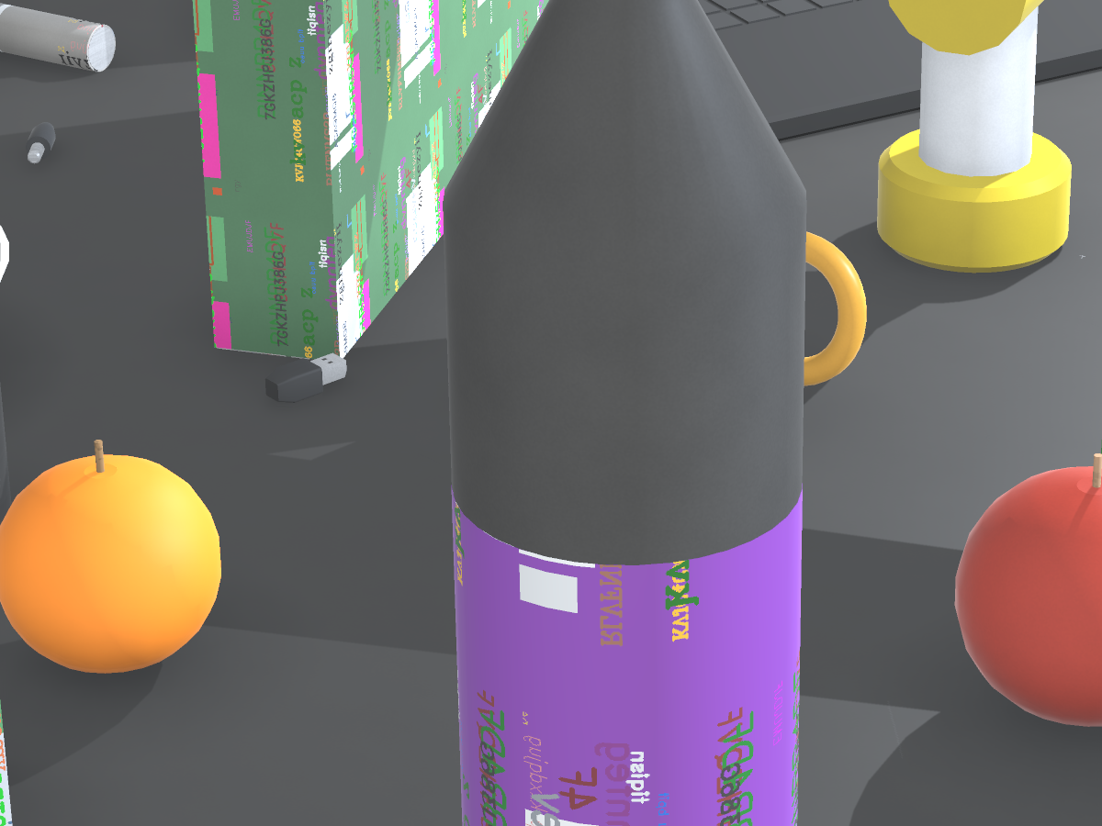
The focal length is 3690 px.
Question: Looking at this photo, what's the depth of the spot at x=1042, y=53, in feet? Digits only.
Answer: 5

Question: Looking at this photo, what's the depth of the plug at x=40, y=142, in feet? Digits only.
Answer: 5

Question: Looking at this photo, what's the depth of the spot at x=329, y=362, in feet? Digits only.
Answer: 4

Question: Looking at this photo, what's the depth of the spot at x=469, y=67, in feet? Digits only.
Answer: 5

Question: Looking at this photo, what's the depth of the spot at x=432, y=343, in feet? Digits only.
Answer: 4

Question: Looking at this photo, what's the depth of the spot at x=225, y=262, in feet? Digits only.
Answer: 4

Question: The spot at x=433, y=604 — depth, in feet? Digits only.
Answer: 4

